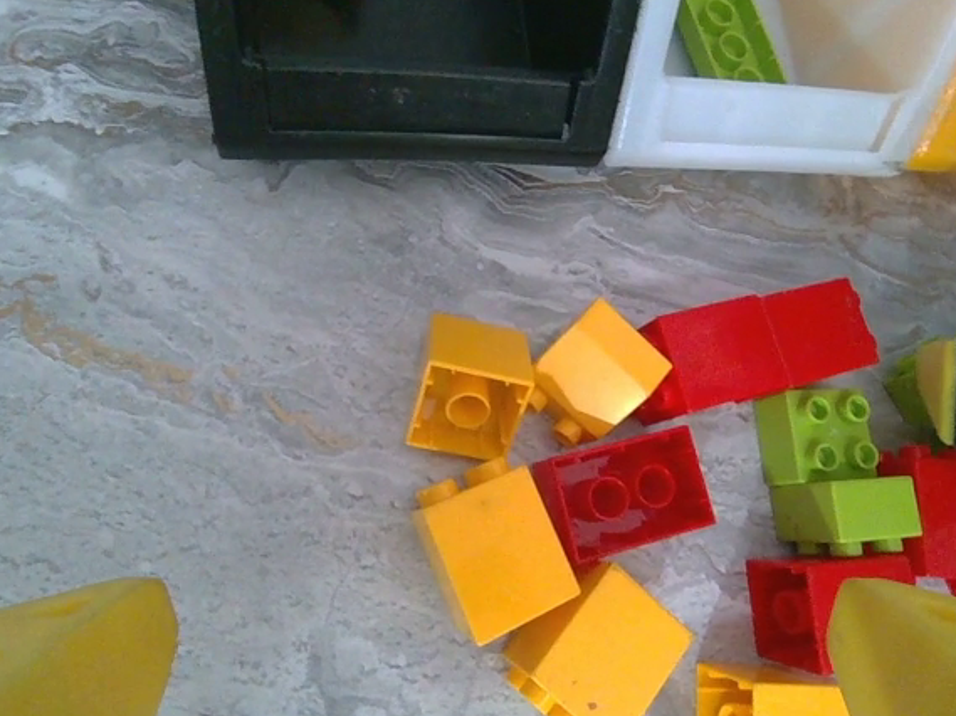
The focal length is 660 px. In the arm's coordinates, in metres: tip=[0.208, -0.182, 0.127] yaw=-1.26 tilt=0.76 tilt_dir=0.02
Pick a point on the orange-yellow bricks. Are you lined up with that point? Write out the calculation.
Orange-yellow bricks: at (493, 553)
Going straight down, the gripper lands at: (403, 583)
Gap right in the picture: about 0.020 m
Gap up in the picture: about 0.008 m
Picture right, in the arm's axes = (cos(yaw), sin(yaw)) = (cos(-1.26), sin(-1.26)) = (0.306, -0.952)
Picture up, in the arm's axes = (-sin(yaw), cos(yaw)) = (0.952, 0.306)
Move = gap right * picture right + gap up * picture up = 0.020 * (0.306, -0.952) + 0.008 * (0.952, 0.306) = (0.014, -0.017) m
New position = tip + move = (0.208, -0.182) + (0.014, -0.017) = (0.222, -0.199) m
Distance to move = sqrt(0.014^2 + (-0.017)^2) = 0.022 m
Lined up (within 0.02 m)? 0.022 >= 0.02, so no
